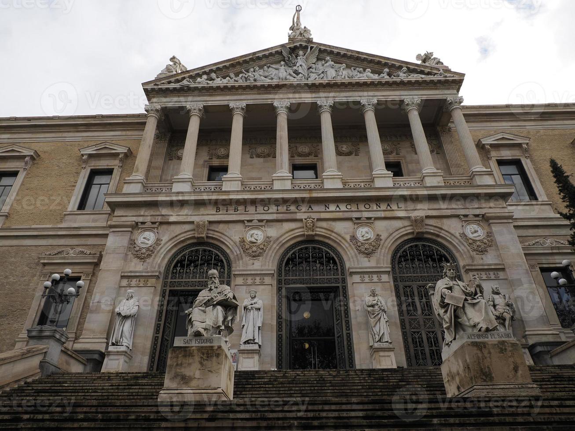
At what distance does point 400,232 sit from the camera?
16062 mm

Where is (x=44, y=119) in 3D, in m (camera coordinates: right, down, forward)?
(-12.78, -5.03, 22.88)

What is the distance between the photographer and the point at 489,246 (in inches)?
613

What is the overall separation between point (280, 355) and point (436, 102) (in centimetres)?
1328

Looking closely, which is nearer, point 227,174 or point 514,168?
point 227,174

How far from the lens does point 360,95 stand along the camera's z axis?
64.5 ft

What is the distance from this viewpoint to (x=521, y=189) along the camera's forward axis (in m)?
20.4

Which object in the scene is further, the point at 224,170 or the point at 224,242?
the point at 224,170

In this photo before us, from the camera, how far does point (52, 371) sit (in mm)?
11523

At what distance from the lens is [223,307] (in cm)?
941

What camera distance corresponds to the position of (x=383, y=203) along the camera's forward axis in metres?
16.6

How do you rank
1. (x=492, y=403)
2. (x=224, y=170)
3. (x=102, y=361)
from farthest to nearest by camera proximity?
(x=224, y=170)
(x=102, y=361)
(x=492, y=403)

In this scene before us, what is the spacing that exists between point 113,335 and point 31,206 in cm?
1012

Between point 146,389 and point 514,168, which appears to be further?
point 514,168

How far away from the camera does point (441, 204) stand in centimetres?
1648

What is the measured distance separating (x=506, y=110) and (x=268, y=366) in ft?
58.5

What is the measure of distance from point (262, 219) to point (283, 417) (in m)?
10.0

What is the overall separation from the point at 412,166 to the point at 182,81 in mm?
11373

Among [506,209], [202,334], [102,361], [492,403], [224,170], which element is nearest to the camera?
[492,403]

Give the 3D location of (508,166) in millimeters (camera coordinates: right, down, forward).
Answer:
(10735, -2406, 21172)

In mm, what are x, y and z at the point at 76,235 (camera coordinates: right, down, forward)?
(-9147, 869, 18906)

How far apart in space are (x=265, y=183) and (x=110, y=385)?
978cm

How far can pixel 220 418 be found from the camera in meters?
6.82
